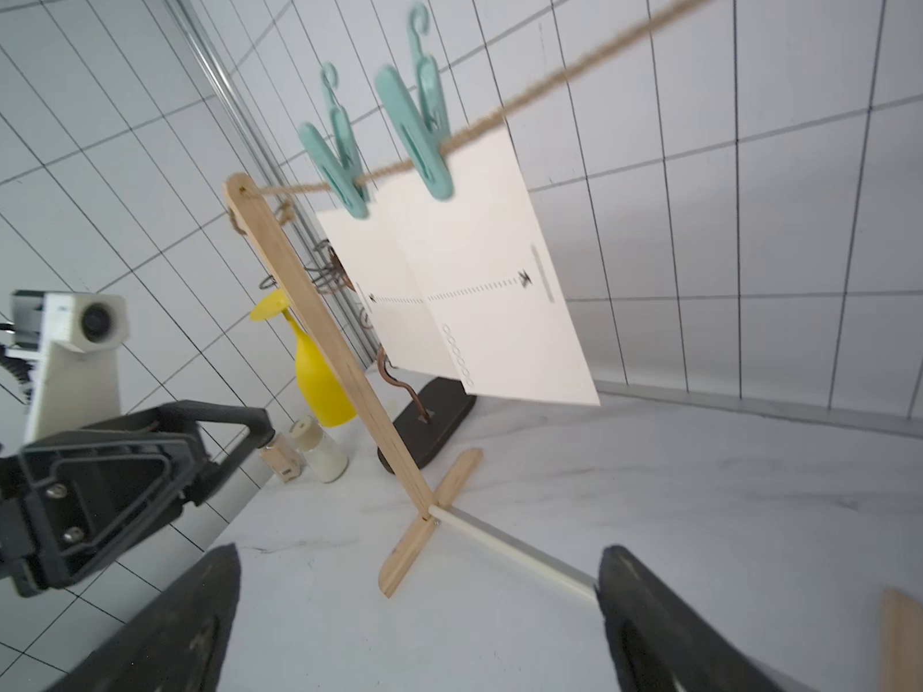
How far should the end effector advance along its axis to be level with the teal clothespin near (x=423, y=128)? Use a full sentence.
Only counting the approach direction, the teal clothespin near (x=423, y=128) is forward of the fingertip plane by 0.141 m.
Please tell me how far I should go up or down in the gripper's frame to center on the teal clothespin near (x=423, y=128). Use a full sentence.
The up/down move of the end effector in its own frame that lines it up with the teal clothespin near (x=423, y=128) is 0.092 m up.
